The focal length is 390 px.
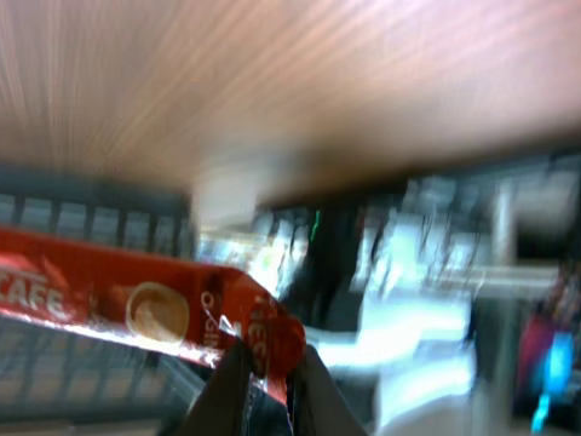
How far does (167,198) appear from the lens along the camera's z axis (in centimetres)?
49.3

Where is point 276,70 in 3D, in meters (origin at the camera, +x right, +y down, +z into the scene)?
(-0.007, -0.073, 0.195)

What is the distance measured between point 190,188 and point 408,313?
0.287 metres

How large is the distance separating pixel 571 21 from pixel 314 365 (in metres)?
0.160

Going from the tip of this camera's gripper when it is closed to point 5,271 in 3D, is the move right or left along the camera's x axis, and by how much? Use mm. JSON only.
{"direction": "left", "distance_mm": 72}

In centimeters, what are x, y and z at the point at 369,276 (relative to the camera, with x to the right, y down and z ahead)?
(8.3, 6.2, 41.8)

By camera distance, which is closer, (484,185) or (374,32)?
(374,32)

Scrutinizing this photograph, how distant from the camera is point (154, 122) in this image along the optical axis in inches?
10.57

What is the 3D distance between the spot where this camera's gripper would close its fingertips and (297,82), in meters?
0.153

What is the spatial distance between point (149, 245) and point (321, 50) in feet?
1.187

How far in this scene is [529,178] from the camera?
29.4 centimetres

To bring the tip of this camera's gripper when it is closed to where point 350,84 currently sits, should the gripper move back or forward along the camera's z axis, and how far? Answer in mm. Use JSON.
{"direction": "forward", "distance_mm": 109}

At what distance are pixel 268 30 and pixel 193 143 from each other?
155mm

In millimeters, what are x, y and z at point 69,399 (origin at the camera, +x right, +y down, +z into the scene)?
(-232, 190, 400)

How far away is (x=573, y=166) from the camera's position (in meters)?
0.271

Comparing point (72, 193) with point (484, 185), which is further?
point (72, 193)

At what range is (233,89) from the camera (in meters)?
0.216

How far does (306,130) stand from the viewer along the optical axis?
26.7 cm

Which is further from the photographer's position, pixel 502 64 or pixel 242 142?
pixel 242 142

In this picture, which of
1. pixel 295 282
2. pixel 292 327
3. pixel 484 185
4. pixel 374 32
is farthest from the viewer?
pixel 295 282

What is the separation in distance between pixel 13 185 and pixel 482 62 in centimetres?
46.0

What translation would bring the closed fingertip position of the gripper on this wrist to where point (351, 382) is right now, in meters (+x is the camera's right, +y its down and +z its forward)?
(0.070, 0.144, 0.335)

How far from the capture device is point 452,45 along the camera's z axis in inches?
6.61

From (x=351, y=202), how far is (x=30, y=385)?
1.237 feet

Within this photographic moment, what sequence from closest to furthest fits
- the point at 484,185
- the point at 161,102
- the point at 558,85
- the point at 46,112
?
the point at 558,85 → the point at 161,102 → the point at 46,112 → the point at 484,185

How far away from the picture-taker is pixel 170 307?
9.8 cm

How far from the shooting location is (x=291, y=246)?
18.16 inches
